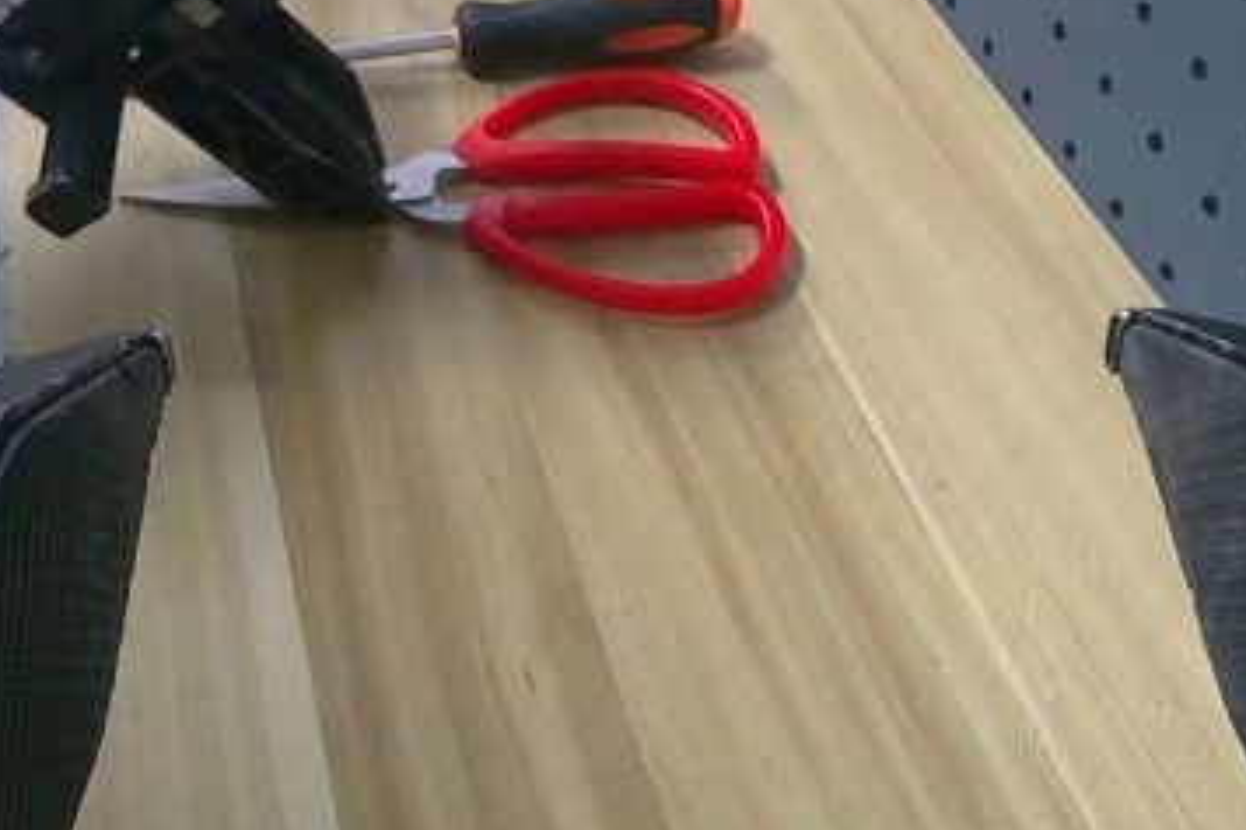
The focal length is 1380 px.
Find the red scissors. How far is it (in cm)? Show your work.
Location: (687, 183)
Edge pixels: (390, 194), (771, 194)
Size in pixels = 771 - 390 = 381 px
Actual size ≈ 9.9 cm
Depth = focal length * actual size / size in pixels = 1380 * 9.9 / 381 = 35.9 cm
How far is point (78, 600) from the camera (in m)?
0.084
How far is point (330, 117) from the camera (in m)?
0.325
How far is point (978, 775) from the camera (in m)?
0.257
